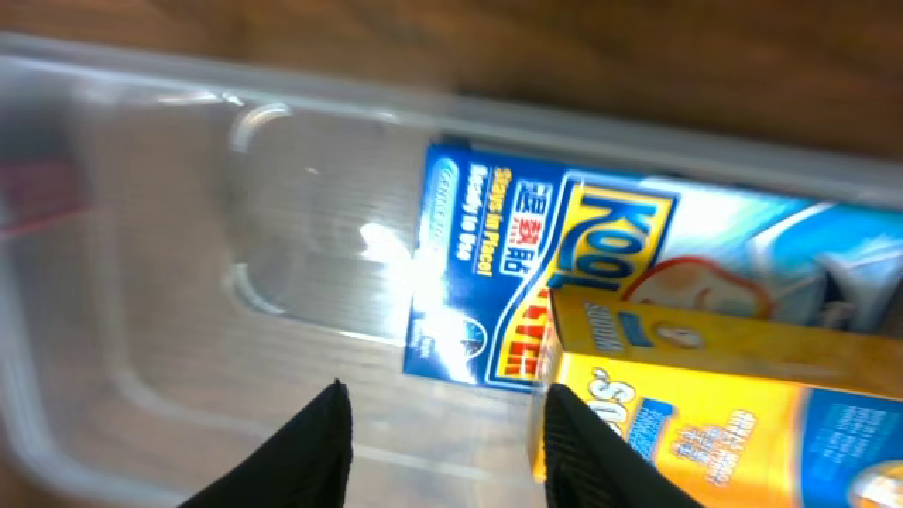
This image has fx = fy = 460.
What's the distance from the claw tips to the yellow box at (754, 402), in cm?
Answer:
11 cm.
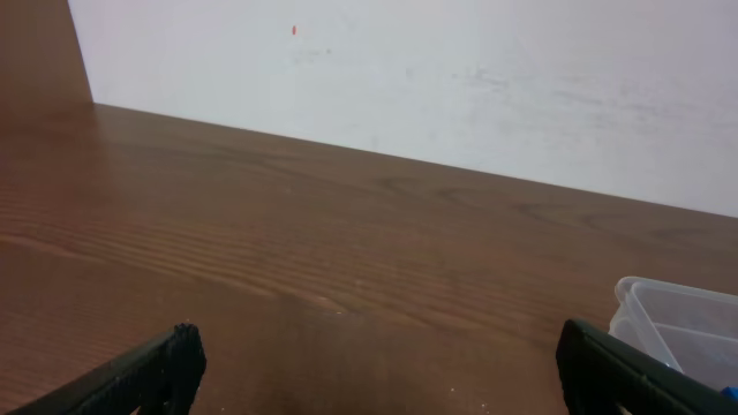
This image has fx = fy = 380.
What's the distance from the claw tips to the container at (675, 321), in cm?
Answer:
27 cm.
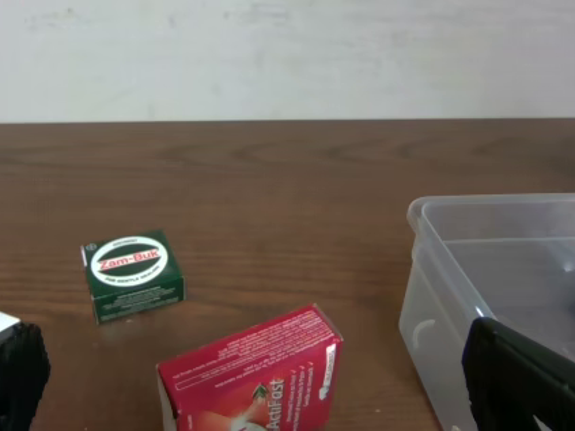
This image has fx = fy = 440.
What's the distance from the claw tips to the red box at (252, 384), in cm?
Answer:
11 cm.
